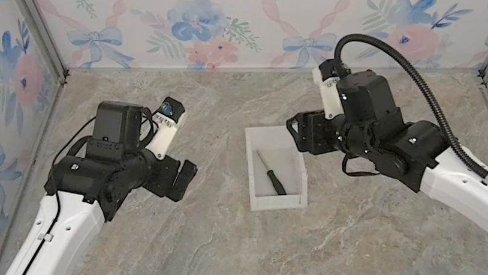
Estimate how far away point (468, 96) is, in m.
1.17
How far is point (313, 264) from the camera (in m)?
0.90
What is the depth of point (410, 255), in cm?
90.9
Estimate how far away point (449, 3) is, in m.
1.10
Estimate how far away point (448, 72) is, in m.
1.22
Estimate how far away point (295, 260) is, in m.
0.90
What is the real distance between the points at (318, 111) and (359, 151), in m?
0.11
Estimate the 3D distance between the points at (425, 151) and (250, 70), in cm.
73.6
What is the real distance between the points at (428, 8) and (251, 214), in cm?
66.2
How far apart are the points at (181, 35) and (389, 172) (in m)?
0.75
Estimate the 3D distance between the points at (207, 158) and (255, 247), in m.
0.24
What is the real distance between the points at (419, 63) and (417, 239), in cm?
52.9
